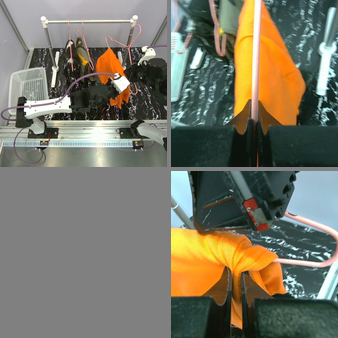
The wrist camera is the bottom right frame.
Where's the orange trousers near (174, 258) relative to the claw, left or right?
left
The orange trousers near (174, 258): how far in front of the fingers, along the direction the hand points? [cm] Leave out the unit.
2.2
